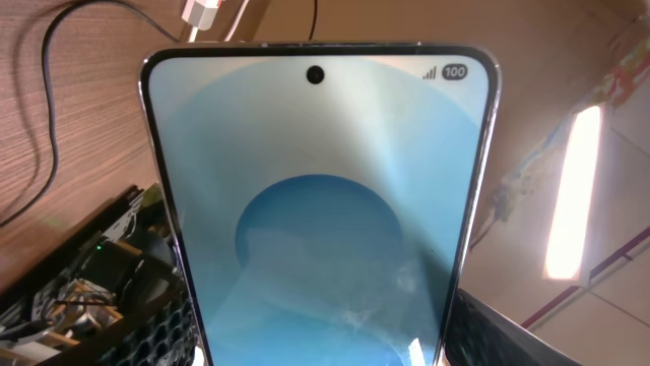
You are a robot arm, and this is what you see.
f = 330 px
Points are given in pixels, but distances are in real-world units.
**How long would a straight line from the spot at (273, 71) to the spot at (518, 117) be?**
Approximately 94.7 cm

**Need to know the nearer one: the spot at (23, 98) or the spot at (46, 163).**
The spot at (23, 98)

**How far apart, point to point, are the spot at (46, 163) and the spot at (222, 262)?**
Approximately 34.5 cm

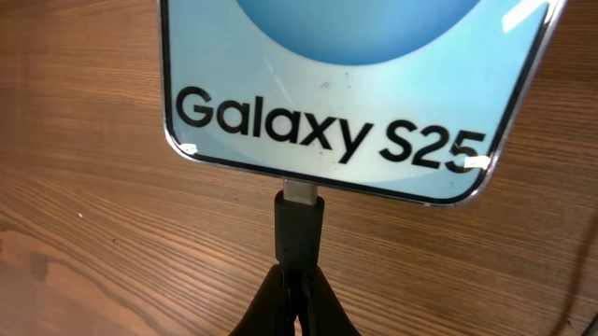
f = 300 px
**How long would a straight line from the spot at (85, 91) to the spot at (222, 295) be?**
Approximately 30.5 cm

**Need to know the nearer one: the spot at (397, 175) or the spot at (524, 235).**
The spot at (397, 175)

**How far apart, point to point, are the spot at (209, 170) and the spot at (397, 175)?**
Approximately 26.9 cm

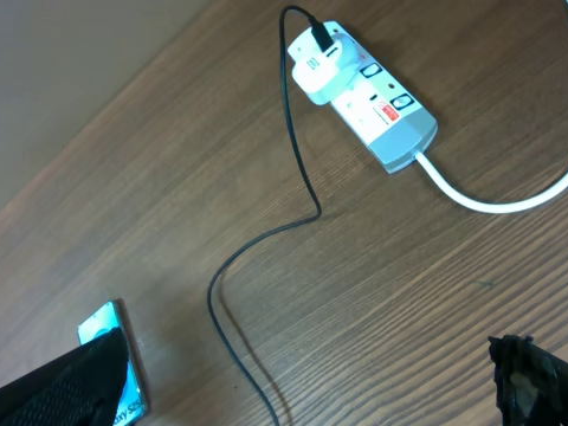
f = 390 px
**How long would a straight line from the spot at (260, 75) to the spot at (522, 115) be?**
Approximately 31.1 cm

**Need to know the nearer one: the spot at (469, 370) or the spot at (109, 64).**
The spot at (469, 370)

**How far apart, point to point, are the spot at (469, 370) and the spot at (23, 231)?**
Approximately 67.2 cm

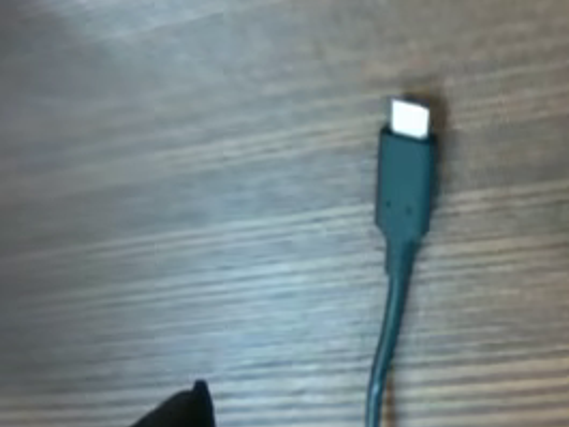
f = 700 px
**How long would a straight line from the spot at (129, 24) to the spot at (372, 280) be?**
Approximately 7.7 cm

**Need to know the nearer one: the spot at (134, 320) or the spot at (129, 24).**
The spot at (129, 24)

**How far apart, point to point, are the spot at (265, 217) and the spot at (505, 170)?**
Approximately 5.6 cm

